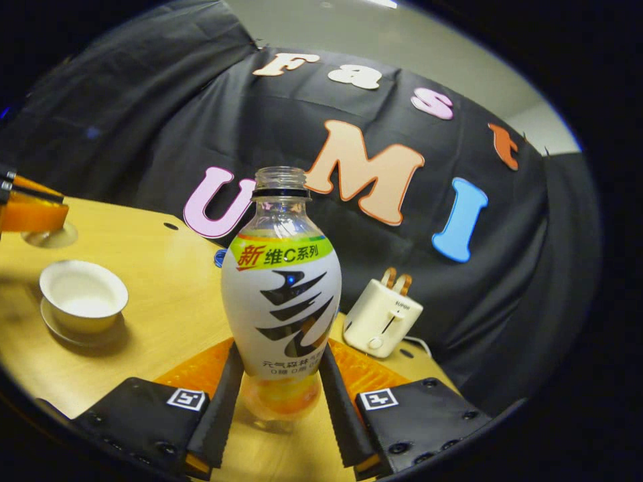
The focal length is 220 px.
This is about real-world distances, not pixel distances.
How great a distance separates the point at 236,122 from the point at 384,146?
52.1 centimetres

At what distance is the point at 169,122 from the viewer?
1.957 feet

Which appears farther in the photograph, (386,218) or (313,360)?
(386,218)

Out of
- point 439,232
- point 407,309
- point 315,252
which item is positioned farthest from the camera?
point 439,232

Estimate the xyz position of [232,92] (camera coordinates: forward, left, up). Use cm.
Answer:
(62.4, 32.8, 71.0)

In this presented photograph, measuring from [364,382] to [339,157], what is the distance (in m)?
0.576

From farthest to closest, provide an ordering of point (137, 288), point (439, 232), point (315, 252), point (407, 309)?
point (439, 232), point (407, 309), point (137, 288), point (315, 252)

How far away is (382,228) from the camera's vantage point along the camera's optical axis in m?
0.533

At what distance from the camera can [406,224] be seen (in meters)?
0.524

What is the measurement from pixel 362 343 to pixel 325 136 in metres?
0.588

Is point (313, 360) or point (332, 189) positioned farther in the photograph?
point (332, 189)

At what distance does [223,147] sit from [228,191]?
0.201 meters

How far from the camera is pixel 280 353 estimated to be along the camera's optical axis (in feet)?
0.267

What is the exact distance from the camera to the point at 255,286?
71 millimetres

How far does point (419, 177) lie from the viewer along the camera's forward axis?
516mm

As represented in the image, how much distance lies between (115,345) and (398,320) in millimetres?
392

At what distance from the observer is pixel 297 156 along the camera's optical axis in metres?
0.574

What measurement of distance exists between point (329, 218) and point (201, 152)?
560 millimetres

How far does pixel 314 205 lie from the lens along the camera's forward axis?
565 mm

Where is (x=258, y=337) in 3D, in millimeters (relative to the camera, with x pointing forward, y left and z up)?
(78, 25, -46)

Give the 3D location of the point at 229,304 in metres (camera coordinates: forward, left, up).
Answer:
(0.078, 0.037, -0.030)

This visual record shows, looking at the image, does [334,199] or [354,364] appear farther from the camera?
[334,199]

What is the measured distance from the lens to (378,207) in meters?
0.531
